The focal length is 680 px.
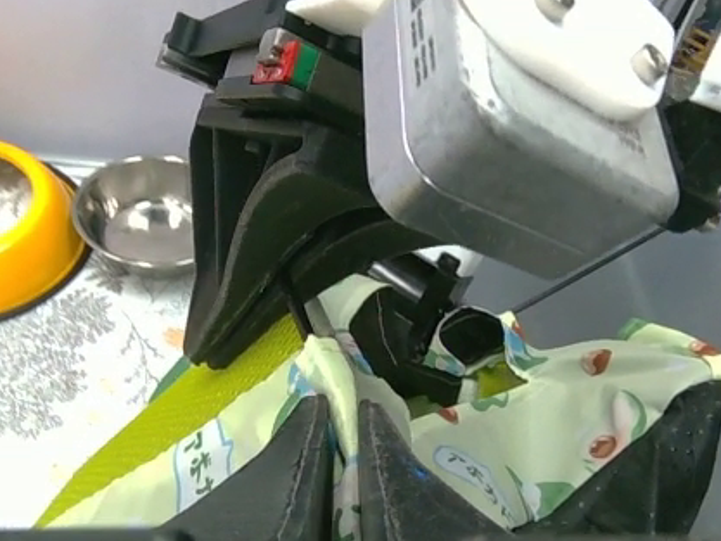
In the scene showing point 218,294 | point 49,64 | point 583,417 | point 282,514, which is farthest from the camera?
point 49,64

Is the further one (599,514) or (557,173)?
(599,514)

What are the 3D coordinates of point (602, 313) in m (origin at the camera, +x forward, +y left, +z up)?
(0.660, -0.235, -0.042)

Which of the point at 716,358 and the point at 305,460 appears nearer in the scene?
the point at 305,460

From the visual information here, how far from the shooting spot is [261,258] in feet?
0.596

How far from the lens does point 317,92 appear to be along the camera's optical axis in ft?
0.438

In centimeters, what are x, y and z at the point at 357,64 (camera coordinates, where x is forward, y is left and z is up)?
(13.8, 0.1, 4.0)

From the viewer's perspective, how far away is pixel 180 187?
62.8 cm

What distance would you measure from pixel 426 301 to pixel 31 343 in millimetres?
308

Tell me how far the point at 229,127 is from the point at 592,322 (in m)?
0.539

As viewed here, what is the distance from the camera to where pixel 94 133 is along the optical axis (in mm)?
680

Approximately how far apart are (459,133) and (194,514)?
2.35 inches

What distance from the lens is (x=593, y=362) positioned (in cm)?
33.5

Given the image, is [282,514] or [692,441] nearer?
[282,514]

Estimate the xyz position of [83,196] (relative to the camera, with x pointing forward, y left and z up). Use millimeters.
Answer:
(579, 236, 63)

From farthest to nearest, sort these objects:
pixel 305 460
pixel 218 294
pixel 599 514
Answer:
pixel 599 514
pixel 218 294
pixel 305 460

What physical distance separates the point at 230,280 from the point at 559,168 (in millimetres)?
118

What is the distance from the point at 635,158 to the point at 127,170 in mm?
575

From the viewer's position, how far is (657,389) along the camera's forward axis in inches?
12.21

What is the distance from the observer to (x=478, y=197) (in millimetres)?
98

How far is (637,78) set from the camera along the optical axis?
99 millimetres

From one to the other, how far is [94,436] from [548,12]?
1.489 feet

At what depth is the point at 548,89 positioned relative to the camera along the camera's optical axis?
3.65 inches
